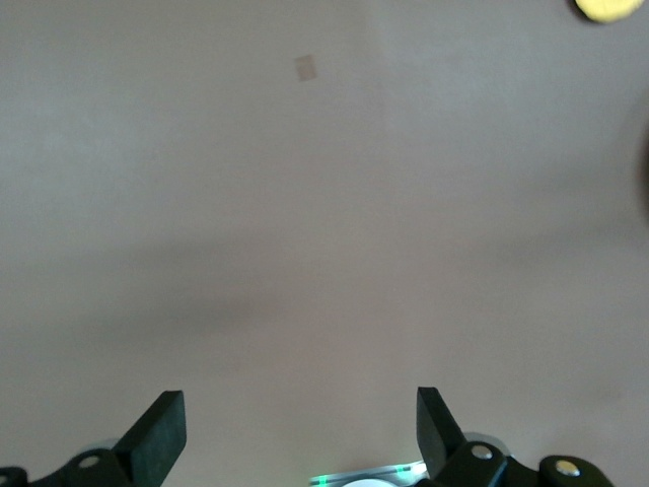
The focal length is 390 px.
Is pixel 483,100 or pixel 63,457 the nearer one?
Pixel 483,100.

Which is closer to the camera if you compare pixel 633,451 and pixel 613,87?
Pixel 613,87.

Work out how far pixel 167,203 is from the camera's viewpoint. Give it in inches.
21in.

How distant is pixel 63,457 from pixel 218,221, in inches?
19in.

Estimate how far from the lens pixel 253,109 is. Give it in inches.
20in.

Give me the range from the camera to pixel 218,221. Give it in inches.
22in.

